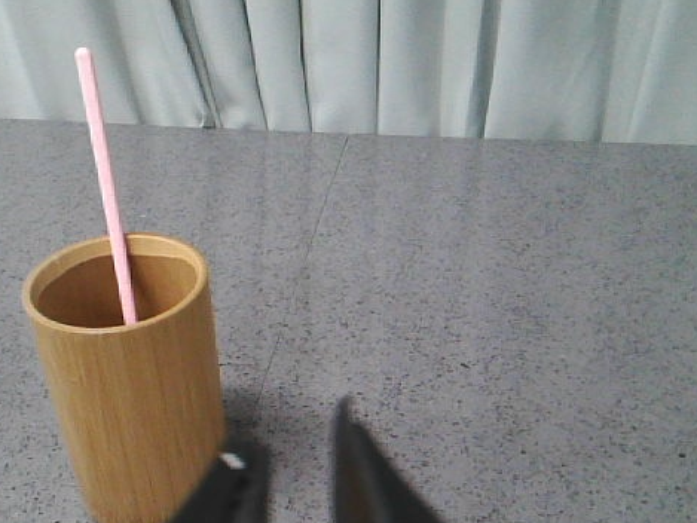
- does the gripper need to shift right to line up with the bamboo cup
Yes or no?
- No
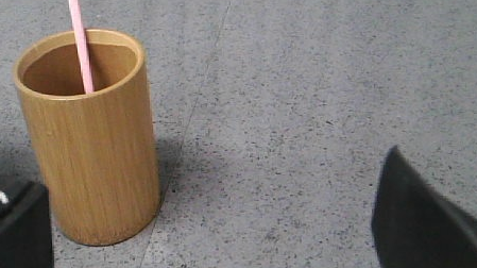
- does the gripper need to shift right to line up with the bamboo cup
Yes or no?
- No
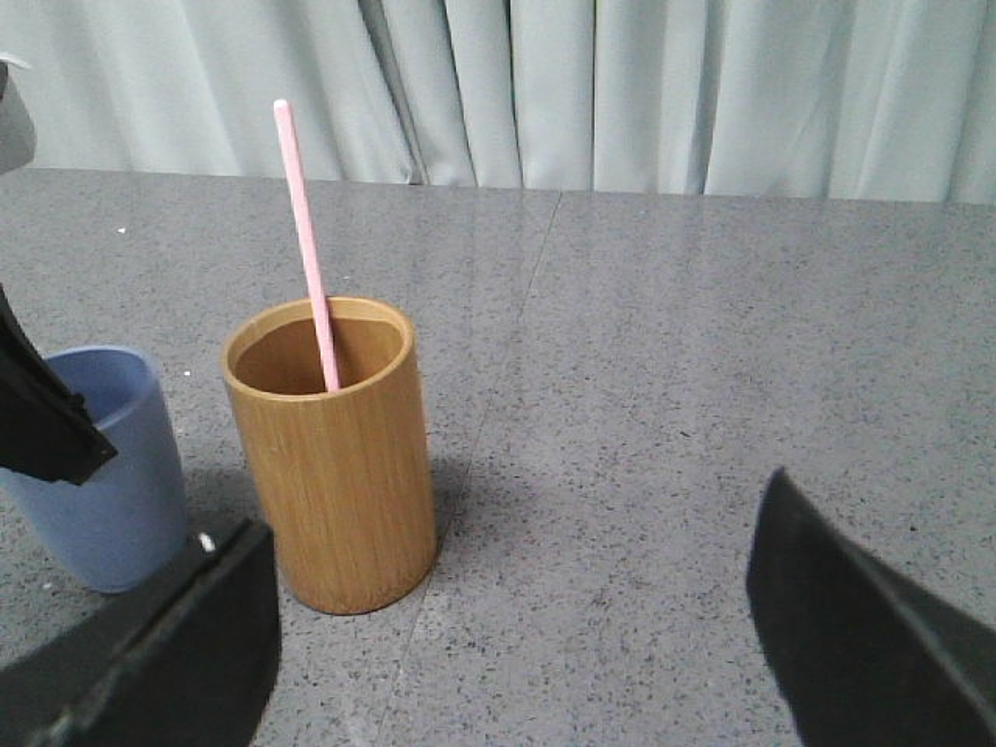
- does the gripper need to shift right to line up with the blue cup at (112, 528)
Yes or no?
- No
